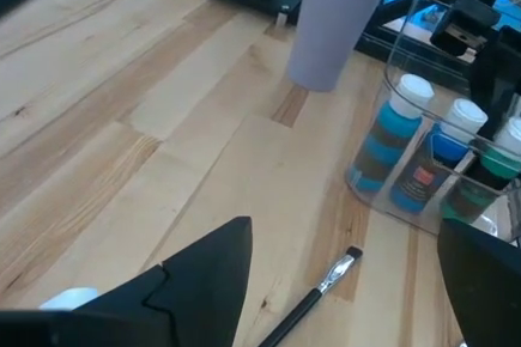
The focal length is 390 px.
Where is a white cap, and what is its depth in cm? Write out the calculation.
Pixel: (412, 95)
Opposite edges: (402, 115), (421, 78)
Apparent size = √((421 − 402)² + (115 − 78)²) = 42 px
Real size ≈ 3.1 cm
Distance = focal length × real size / apparent size = 390 × 3.1 / 42 = 28.8 cm
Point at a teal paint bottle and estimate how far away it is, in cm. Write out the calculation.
Pixel: (497, 166)
Opposite edges: (477, 160), (506, 185)
Apparent size = √((506 − 477)² + (185 − 160)²) = 38 px
Real size ≈ 2.8 cm
Distance = focal length × real size / apparent size = 390 × 2.8 / 38 = 28.7 cm
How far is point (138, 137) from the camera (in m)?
0.31
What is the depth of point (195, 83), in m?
0.38
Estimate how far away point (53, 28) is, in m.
0.37
